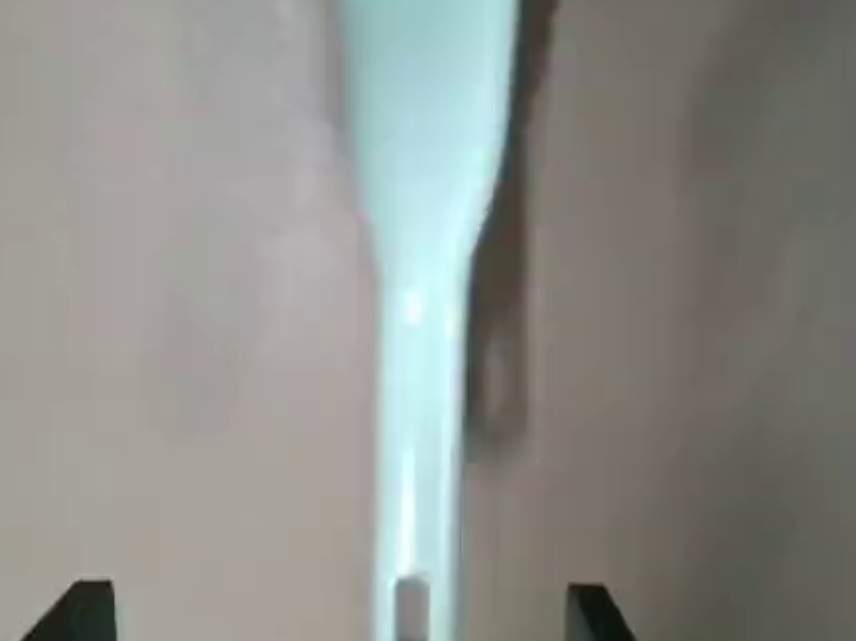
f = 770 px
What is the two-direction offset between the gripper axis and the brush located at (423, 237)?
right by 0.017 m, then up by 0.073 m
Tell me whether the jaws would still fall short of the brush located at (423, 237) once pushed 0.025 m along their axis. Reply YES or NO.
YES
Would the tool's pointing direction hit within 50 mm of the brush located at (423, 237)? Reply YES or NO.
NO
